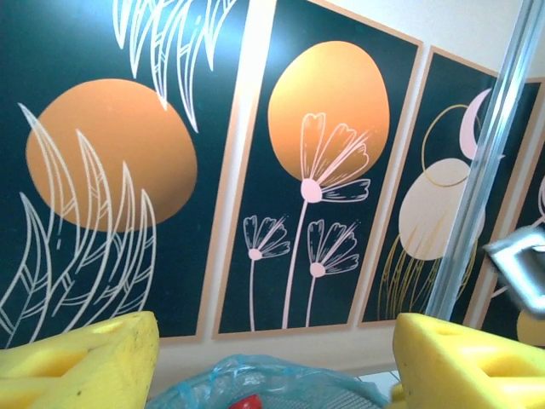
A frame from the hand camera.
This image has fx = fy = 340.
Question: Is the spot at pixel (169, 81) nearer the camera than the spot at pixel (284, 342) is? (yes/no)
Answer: yes

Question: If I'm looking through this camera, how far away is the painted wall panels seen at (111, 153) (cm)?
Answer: 49.2 cm

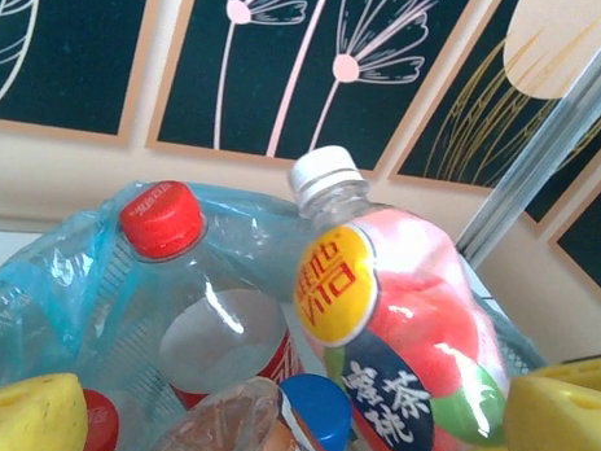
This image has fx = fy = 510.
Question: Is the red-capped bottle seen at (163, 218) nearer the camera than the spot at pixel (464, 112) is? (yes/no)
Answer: yes

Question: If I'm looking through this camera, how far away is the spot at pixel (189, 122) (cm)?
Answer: 57.4 cm

